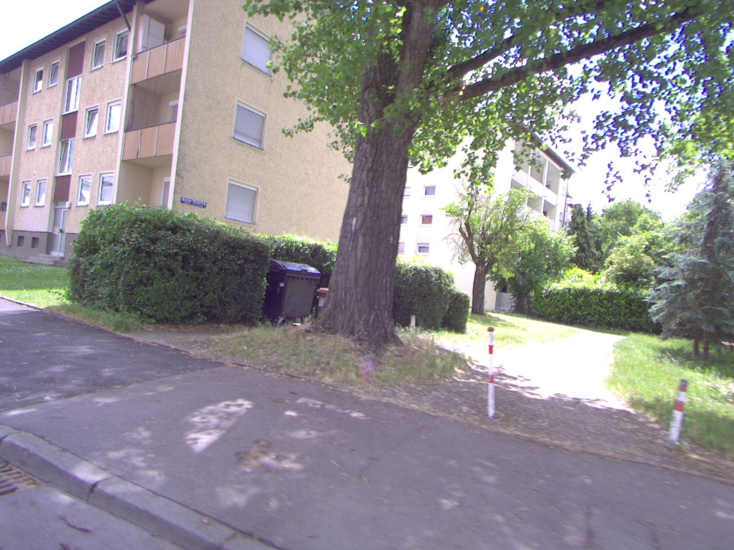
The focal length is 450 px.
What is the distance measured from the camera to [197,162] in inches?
607

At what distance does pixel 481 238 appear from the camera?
2182 cm

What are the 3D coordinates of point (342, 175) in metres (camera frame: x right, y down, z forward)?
(-0.46, -1.86, 8.88)

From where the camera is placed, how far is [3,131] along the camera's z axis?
87.0 ft

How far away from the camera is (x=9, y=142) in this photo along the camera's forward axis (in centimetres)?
2670

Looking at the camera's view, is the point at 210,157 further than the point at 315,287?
Yes

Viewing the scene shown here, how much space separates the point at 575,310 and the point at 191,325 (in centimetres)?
2668

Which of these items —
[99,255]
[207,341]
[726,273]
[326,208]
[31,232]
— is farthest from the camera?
[31,232]

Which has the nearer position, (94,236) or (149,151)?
(94,236)

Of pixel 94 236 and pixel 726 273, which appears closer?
pixel 94 236

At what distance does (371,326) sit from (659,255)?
25294mm

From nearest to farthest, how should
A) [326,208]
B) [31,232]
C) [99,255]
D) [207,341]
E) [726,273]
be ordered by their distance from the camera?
[207,341]
[99,255]
[726,273]
[326,208]
[31,232]

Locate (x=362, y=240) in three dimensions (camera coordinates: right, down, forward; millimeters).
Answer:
(-68, -512, 7147)

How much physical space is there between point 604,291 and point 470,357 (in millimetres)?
23177

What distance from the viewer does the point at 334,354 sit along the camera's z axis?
623cm

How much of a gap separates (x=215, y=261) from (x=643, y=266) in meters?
27.0

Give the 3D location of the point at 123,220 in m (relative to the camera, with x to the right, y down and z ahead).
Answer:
(-4.20, -0.91, 7.99)

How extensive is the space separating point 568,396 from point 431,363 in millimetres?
2078

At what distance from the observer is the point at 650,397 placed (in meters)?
6.76

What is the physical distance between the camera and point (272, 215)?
18179mm

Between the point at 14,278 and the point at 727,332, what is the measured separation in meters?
20.5

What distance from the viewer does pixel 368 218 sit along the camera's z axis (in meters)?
7.16

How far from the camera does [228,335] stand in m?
8.20
